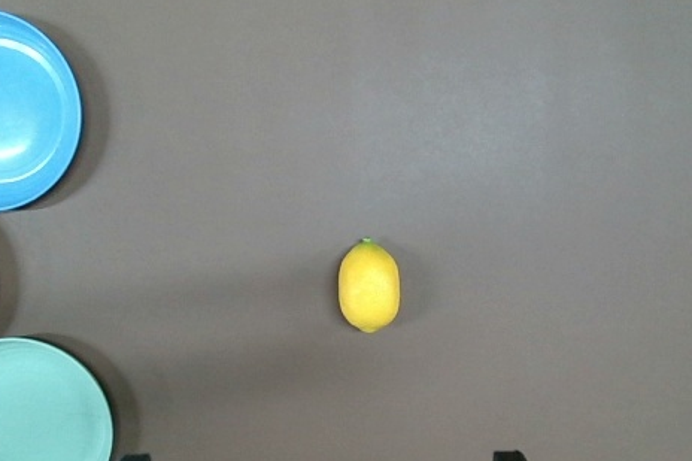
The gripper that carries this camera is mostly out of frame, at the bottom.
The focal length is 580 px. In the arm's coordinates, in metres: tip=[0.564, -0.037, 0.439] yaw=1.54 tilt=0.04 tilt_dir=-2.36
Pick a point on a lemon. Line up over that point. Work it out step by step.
Lemon: pixel (367, 269)
Spot straight below the gripper: (360, 278)
Error right in the picture ≈ 0.007 m
Error up in the picture ≈ 0.009 m
Picture right, in the arm's axes = (cos(yaw), sin(yaw)) = (cos(1.54), sin(1.54)) = (0.031, 1.000)
Picture up, in the arm's axes = (-sin(yaw), cos(yaw)) = (-1.000, 0.031)
Move = error right · picture right + error up · picture up = 0.007 · (0.031, 1.000) + 0.009 · (-1.000, 0.031) = (-0.009, 0.007) m
Goal = tip + move = (0.564, -0.037) + (-0.009, 0.007) = (0.555, -0.030) m
Distance to move = √((-0.009)² + 0.007²) = 0.011 m
Already lined up (within 0.02 m)? 0.011 < 0.02, so yes
